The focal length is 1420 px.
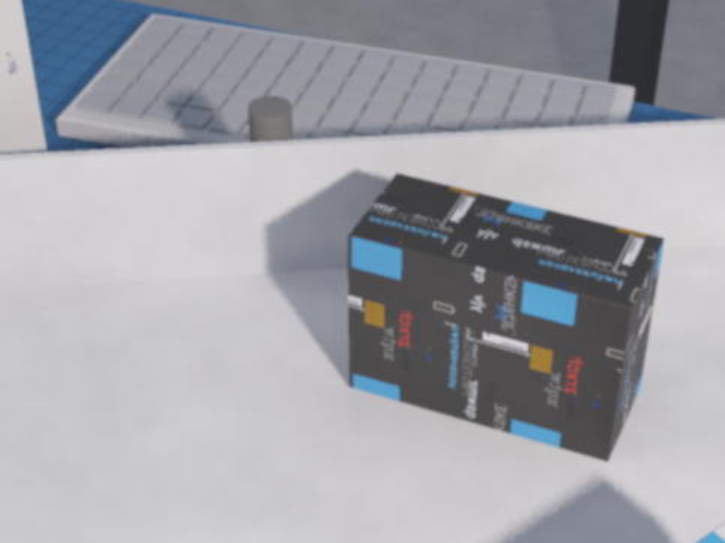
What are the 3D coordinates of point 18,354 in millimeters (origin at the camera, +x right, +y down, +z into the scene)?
(-155, 38, 647)

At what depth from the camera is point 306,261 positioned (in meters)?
0.69

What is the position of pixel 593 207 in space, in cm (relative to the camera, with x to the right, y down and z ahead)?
(11.3, -3.1, 69.0)

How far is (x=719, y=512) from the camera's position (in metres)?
0.57

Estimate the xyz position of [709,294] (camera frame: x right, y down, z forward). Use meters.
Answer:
(0.168, 0.011, 0.680)

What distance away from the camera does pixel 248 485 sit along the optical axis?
58.0cm

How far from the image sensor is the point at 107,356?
0.65m

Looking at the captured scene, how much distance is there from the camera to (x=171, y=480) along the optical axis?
1.910 ft

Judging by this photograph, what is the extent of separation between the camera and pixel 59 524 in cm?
56.3

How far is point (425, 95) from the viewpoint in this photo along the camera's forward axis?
804mm

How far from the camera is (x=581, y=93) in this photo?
2.664ft

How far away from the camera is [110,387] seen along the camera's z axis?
2.061ft
